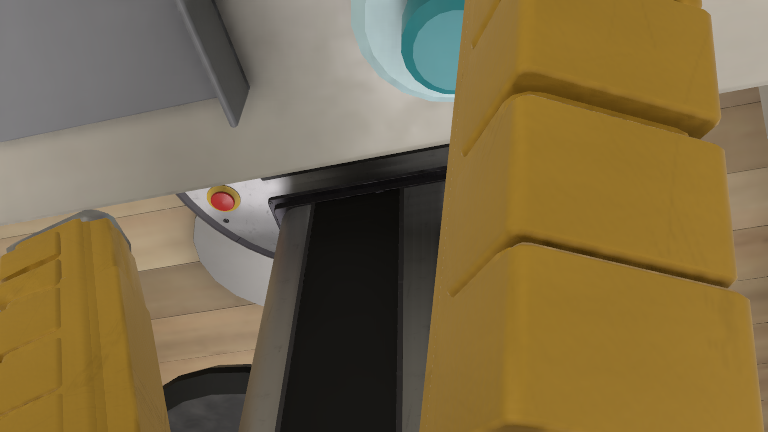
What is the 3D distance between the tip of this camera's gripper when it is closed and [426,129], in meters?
0.221

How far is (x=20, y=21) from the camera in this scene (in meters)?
0.323

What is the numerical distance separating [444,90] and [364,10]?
0.031 meters

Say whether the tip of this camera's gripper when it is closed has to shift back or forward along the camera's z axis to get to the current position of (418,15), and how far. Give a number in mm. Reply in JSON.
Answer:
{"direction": "forward", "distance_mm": 36}

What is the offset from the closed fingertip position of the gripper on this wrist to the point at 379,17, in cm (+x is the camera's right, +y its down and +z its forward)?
(-0.5, -4.5, 5.3)

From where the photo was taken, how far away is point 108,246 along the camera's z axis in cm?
13.6

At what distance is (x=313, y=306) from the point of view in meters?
0.852

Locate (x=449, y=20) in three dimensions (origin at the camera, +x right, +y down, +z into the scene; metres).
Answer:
(0.016, -0.047, 0.175)

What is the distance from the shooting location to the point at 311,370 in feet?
2.554

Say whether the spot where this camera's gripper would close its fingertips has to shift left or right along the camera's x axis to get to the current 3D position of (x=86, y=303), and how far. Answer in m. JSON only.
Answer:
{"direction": "left", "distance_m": 0.054}

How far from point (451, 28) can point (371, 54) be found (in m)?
0.032

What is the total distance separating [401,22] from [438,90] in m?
0.022

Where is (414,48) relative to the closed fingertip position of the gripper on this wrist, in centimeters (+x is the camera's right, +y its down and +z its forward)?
(0.3, -3.3, 3.9)

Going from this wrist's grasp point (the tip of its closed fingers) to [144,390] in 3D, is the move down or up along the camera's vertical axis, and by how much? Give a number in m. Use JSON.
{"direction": "down", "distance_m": 0.035}

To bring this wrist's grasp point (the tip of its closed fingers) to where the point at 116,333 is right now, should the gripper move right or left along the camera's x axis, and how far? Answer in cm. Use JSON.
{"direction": "left", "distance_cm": 4.7}

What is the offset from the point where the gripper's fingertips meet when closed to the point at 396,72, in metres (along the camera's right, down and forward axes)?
(-0.001, -0.032, 0.064)

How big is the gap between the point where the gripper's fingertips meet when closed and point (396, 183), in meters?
0.850

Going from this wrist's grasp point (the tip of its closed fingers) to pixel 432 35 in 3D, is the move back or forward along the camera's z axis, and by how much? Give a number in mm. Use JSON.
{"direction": "forward", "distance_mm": 37}

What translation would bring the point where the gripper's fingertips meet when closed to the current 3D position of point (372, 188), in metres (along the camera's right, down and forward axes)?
(-0.020, -0.029, 0.854)

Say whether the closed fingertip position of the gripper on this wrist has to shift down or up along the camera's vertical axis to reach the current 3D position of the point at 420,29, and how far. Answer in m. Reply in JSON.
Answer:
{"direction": "up", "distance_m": 0.037}
